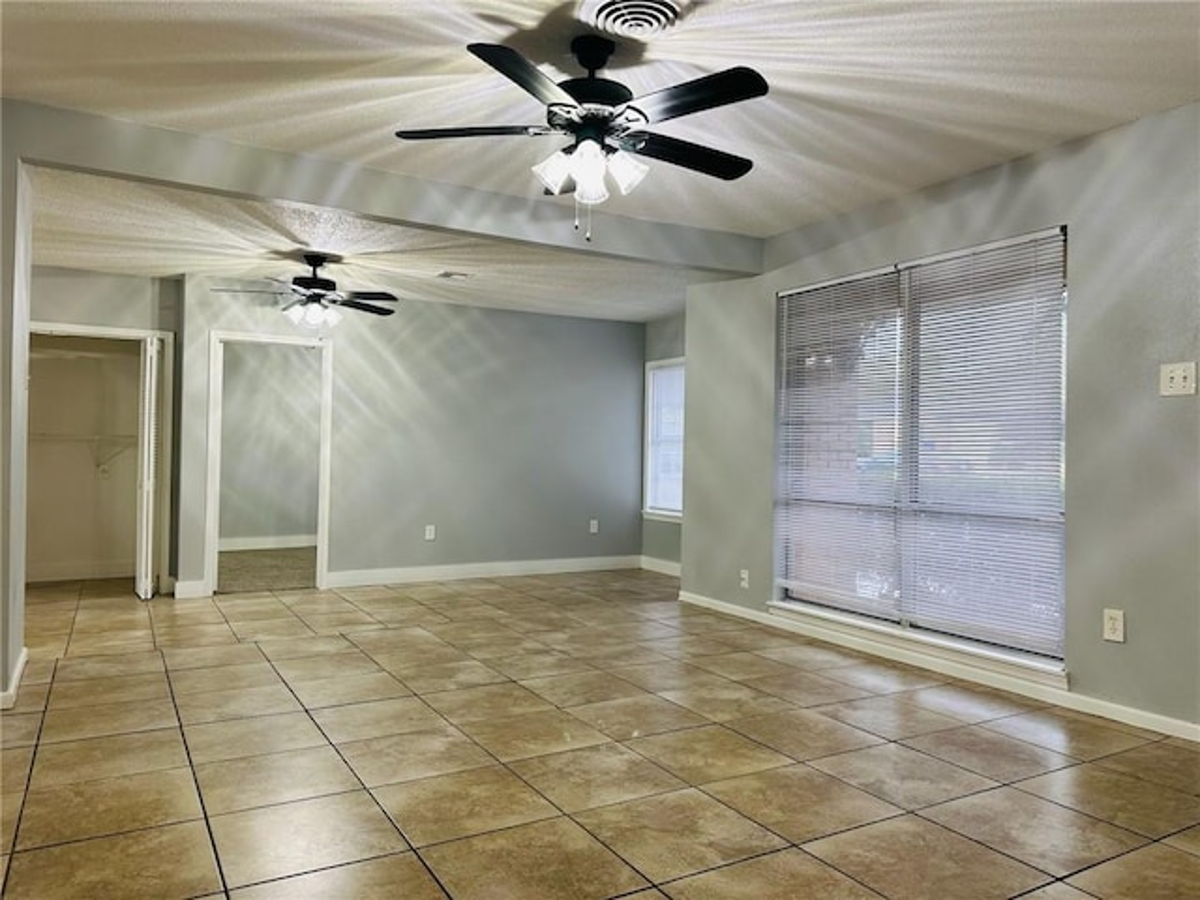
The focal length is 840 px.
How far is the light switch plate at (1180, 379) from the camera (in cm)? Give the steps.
Endpoints: (1159, 378), (1196, 378)
Physical size ≈ 15.1 cm
Apparent size = 1196 - 1159 = 37 px
Distance = focal length · physical size / apparent size = 840 · 15.1 / 37 = 342.8 cm
